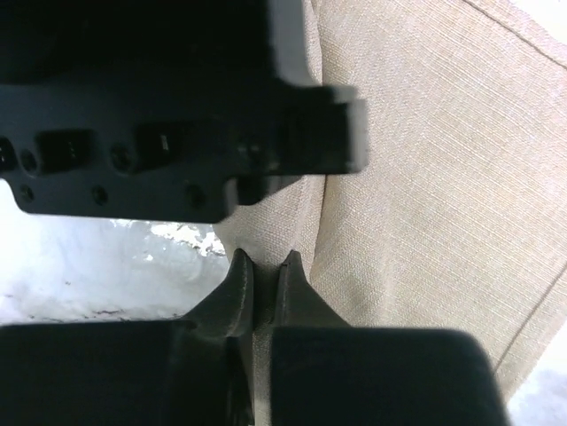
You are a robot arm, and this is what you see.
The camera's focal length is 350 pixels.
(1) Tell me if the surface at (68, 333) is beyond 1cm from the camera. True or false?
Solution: true
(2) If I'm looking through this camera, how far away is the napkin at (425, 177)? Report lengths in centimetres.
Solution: 15.9cm
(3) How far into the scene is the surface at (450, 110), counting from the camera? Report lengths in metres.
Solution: 0.154m
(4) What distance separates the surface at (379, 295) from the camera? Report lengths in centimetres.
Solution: 16.8cm
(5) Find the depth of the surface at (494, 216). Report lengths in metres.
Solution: 0.163m
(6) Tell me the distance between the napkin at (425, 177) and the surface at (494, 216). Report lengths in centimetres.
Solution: 3.9cm
